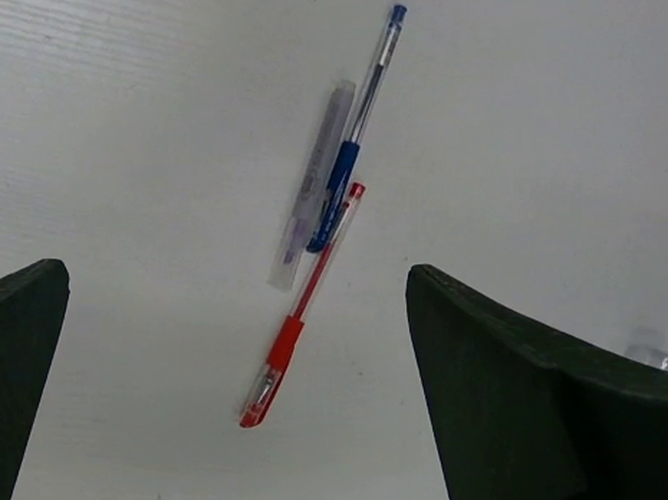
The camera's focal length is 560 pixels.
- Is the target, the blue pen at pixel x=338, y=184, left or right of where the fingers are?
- I'd say right.
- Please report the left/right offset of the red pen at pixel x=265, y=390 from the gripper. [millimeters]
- My estimate is 11 millimeters to the right.
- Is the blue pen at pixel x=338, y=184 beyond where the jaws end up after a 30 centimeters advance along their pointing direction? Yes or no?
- No.
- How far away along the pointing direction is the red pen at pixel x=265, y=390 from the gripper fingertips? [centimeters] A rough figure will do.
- Roughly 4 centimeters ahead of the tips.
